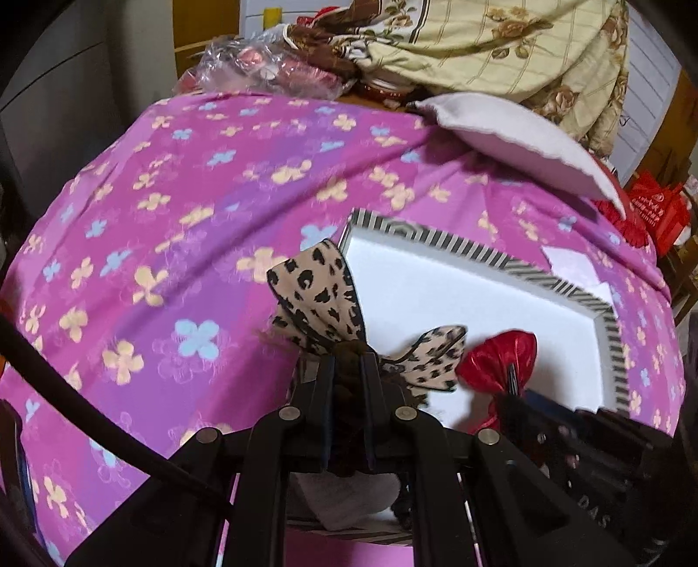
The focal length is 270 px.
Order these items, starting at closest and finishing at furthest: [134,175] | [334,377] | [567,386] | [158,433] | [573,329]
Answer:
[334,377], [158,433], [567,386], [573,329], [134,175]

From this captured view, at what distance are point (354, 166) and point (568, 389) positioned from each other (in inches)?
13.32

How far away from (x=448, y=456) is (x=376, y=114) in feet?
1.688

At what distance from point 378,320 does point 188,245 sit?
0.173m

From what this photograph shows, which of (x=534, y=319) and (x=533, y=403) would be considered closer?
(x=533, y=403)

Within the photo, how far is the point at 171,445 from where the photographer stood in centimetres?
13.2

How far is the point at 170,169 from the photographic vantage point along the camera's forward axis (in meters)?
0.284

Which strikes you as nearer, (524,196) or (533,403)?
(533,403)

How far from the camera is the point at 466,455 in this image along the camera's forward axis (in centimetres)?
6.4

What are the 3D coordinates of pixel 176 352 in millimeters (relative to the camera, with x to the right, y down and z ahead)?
(-132, 45, 170)

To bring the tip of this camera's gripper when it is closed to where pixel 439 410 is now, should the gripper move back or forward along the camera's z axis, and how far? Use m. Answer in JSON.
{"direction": "forward", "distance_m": 0.041}

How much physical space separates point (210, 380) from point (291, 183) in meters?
0.196

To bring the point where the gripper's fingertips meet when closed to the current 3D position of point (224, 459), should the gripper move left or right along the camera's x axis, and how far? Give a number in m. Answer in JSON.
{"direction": "left", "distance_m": 0.036}

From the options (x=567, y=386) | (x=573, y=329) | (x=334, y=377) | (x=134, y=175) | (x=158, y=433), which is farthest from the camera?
(x=134, y=175)

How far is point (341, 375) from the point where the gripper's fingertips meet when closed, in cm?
1.1

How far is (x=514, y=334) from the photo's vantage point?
0.160 metres

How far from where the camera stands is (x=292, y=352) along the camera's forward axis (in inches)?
7.25

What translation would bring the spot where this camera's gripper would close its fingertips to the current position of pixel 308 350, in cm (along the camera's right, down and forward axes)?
(-2.3, -0.3, 1.4)

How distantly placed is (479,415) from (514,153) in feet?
1.160

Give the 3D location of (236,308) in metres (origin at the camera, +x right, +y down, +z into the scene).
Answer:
(-0.088, 0.012, 0.197)

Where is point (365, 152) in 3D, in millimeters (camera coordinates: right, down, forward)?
(20, -179, 309)

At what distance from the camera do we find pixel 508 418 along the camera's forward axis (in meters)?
0.130

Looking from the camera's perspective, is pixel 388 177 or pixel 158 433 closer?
pixel 158 433

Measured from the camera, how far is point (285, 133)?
34.8cm

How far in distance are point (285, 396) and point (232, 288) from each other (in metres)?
0.098

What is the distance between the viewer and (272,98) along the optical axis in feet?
1.473

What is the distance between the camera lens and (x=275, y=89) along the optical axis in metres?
0.491
